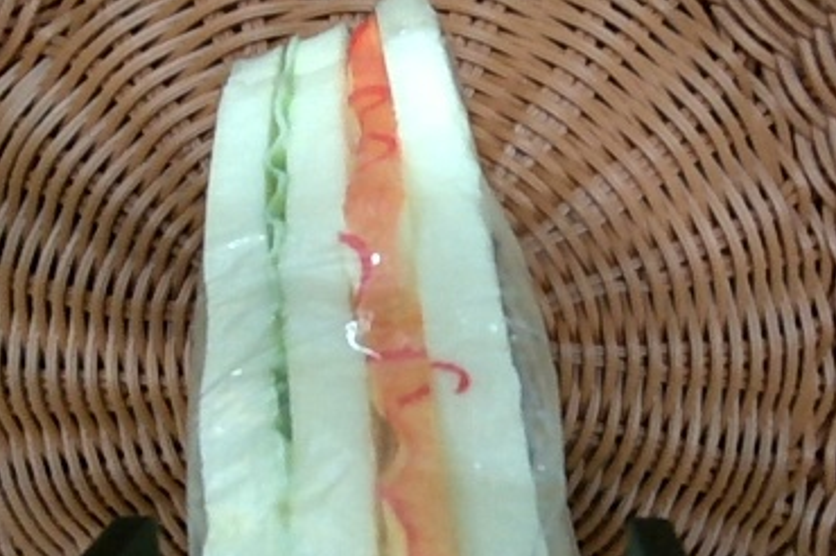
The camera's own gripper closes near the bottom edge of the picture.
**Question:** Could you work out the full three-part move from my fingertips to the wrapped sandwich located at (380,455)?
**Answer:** 0.000 m left, 0.031 m up, 0.034 m back

